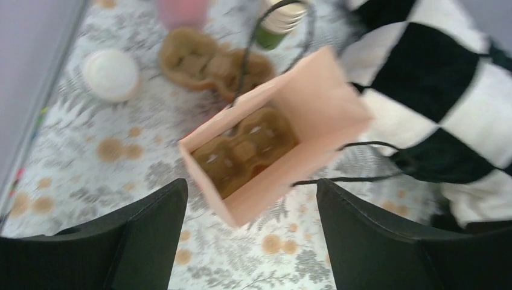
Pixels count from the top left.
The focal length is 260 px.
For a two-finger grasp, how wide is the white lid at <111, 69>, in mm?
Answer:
I'd put it at 92 mm.
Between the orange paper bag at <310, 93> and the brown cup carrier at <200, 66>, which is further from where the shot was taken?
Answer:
Looks like the brown cup carrier.
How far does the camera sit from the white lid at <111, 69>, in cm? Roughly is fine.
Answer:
About 47 cm.
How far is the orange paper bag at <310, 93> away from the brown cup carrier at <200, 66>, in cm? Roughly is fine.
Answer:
Somewhere around 24 cm.
